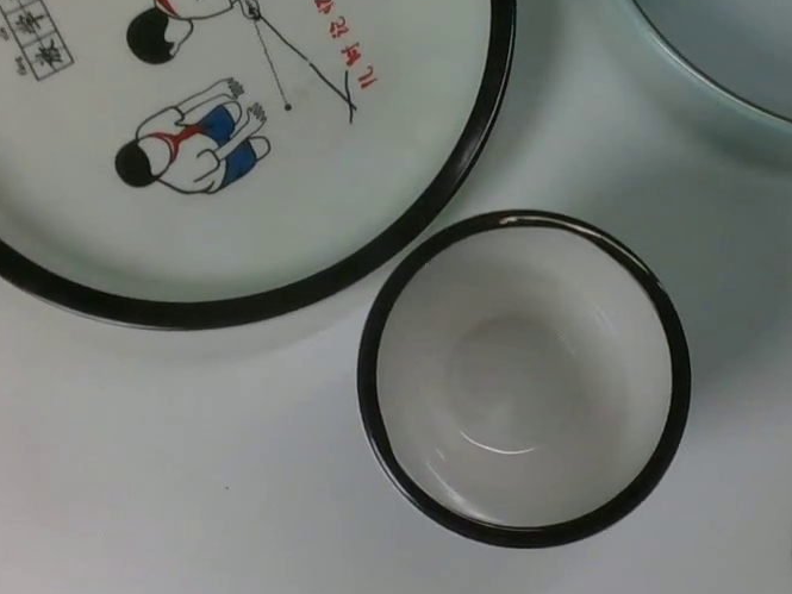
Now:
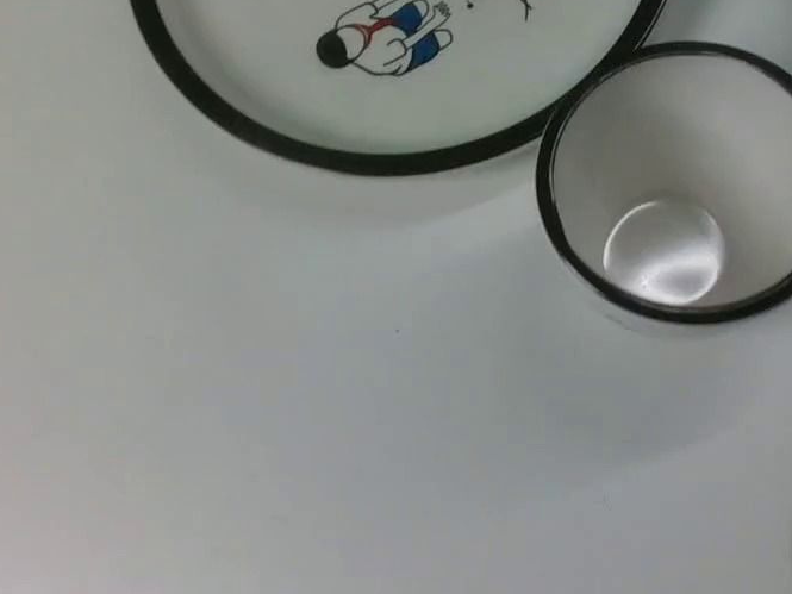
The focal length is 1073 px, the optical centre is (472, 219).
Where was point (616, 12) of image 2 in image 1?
[449, 115]
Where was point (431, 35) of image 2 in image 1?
[246, 143]
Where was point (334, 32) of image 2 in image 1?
[134, 144]
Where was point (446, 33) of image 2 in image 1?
[262, 141]
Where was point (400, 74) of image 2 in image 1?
[214, 191]
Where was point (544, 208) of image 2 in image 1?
[374, 410]
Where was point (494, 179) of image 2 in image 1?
[325, 301]
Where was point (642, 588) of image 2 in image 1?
out of view
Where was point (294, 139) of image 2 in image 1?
[95, 279]
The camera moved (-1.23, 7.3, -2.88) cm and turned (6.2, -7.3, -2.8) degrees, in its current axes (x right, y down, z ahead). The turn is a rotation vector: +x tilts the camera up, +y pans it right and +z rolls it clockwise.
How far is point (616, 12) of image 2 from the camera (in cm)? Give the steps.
Match in image 1: (449, 115)
Lens distortion: small
With the camera's turn undone = (449, 115) rotated by (-6.2, 7.3, 2.8) degrees = (588, 234)
Parallax in y = 234 - 12 = 222 px
Pixels from centre = 234 - 219 = 15 px
Depth = (focal length * move down - pixels from centre * move ahead) / parallax = (1073 * 7.3 - 15 * (-2.88)) / 222 = (7832.9 - (-43.2)) / 222 = 7876.1 / 222 = 35.5 cm
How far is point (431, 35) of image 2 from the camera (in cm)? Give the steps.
Match in image 1: (246, 143)
Lens distortion: small
With the camera's turn undone = (246, 143) rotated by (-6.2, 7.3, 2.8) degrees = (387, 252)
Parallax in y = 252 - 35 = 217 px
Pixels from centre = 252 - 219 = 33 px
Depth = (focal length * move down - pixels from centre * move ahead) / parallax = (1073 * 7.3 - 33 * (-2.88)) / 217 = (7832.9 - (-95.04)) / 217 = 7927.94 / 217 = 36.5 cm
